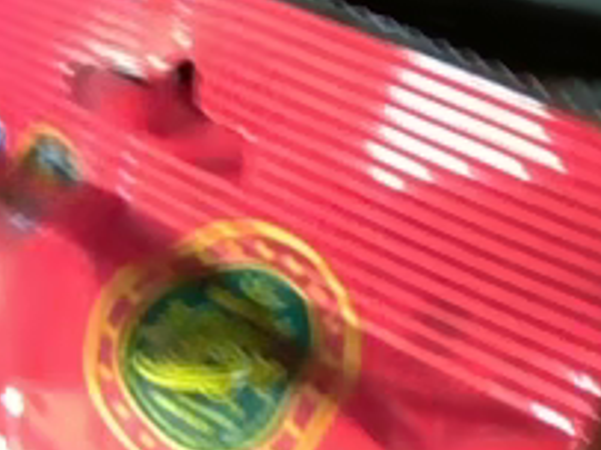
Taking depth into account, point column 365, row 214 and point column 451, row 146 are 11 millimetres apart.
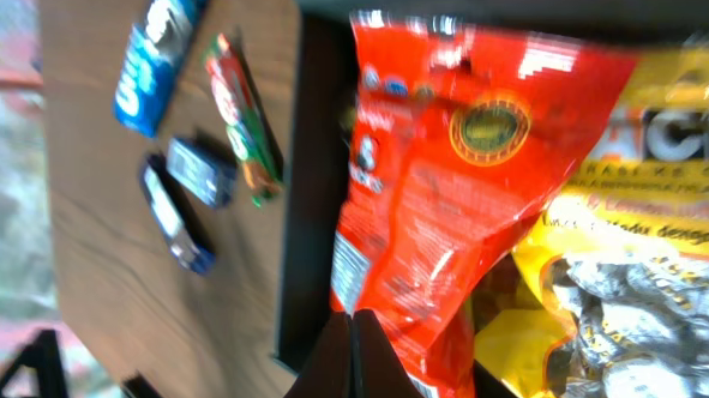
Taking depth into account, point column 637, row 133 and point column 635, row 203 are 22 millimetres apart.
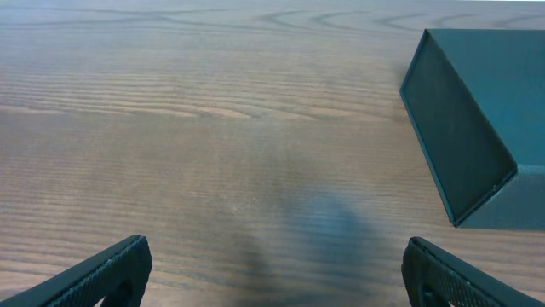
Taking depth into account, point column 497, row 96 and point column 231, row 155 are 230 millimetres apart.
